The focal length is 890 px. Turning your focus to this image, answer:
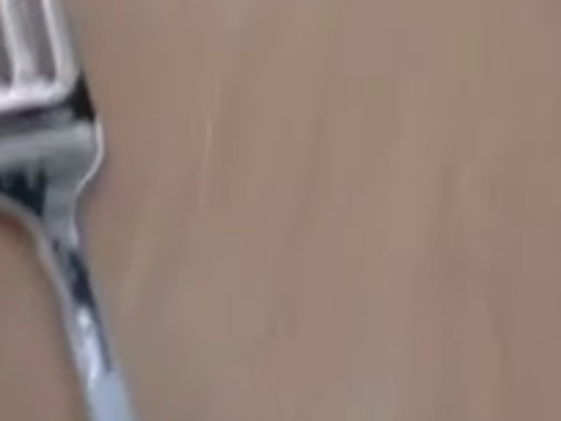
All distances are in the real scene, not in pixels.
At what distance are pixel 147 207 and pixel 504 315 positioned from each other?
5.5 cm

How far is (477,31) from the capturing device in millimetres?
172

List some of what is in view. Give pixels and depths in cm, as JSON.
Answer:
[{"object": "silver fork", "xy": [23, 138], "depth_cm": 13.1}]

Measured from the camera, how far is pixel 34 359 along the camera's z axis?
0.381 ft

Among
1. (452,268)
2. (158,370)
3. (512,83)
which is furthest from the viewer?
(512,83)

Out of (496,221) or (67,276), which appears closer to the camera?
(67,276)

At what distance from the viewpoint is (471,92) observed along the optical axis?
0.164 meters

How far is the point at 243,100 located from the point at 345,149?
18 millimetres

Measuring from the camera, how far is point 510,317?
141mm

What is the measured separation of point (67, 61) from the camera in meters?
0.142

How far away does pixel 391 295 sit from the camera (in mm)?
138

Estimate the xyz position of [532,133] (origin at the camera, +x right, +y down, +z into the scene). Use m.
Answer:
(0.040, -0.012, 0.162)

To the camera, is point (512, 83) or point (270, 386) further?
point (512, 83)

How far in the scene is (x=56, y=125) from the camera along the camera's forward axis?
0.440 ft

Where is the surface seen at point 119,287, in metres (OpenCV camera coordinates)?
(-0.023, 0.011, 0.125)

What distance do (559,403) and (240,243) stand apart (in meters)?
0.050

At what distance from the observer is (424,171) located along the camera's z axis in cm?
15.2
